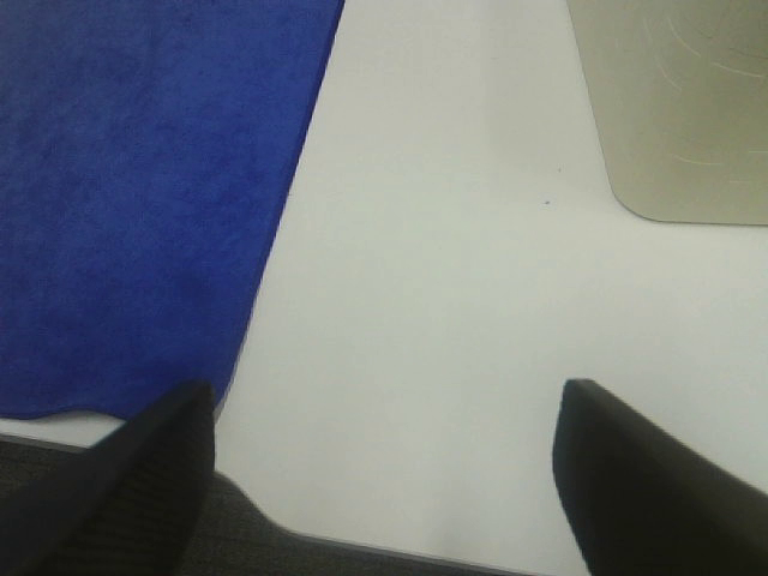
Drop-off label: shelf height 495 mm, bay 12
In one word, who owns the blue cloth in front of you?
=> Unknown
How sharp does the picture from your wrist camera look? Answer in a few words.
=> Slightly soft and grainy
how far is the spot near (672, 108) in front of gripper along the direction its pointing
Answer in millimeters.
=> Something like 243 mm.
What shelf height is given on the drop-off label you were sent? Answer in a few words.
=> 495 mm
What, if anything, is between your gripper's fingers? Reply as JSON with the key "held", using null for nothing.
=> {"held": null}
